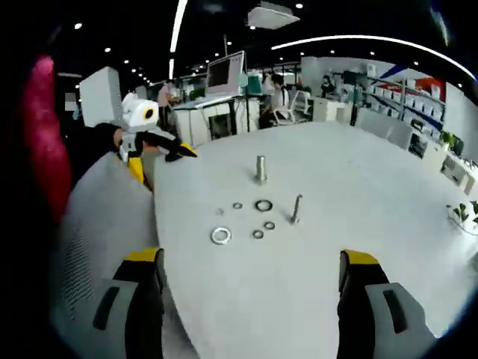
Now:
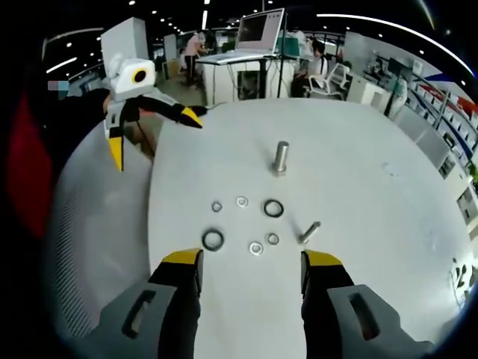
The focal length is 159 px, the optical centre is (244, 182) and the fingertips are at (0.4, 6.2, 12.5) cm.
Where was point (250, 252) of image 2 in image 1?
[253, 239]
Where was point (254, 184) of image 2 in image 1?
[244, 192]
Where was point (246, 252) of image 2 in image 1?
[250, 239]
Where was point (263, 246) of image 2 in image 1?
[263, 232]
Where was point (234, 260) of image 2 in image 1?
[241, 247]
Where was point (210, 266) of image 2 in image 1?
[222, 255]
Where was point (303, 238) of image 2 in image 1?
[294, 219]
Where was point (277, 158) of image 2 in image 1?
[258, 170]
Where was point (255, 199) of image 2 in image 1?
[248, 202]
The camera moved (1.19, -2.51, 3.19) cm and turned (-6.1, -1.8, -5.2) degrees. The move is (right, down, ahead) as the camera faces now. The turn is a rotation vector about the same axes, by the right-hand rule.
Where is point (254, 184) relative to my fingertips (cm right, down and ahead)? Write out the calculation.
Same point in image 1: (244, 192)
Lens distortion: small
Without the rotation = (244, 192) rotated by (6.1, 1.8, 5.2) degrees = (249, 175)
Parallax in y = 175 − 184 = -9 px, too small to triangulate
Depth by eye ≈ 28.2 cm
Right of the camera = (x − centre x) × depth ÷ focal length = (254 − 244) × 28.2 ÷ 159 = 1.8 cm
Down from the camera = (y − centre y) × depth ÷ focal length = (184 − 182) × 28.2 ÷ 159 = 0.4 cm
Offset = (right, down, depth) − fingertips = (1.8, 0.4, 28.2) − (0.4, 6.2, 12.5) = (1.4, -5.8, 15.7) cm
Between the fingers? no
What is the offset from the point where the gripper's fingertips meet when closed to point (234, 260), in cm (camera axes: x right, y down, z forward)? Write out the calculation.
Same point in image 1: (241, 247)
Lens distortion: too large to triangulate
Depth by eye ≈ 19.6 cm
Right of the camera ≈ -1.4 cm
Down from the camera ≈ 10.5 cm
Offset = (right, down, depth) − fingertips = (-1.4, 10.5, 19.6) − (0.4, 6.2, 12.5) = (-1.8, 4.3, 7.1) cm
Between the fingers? no
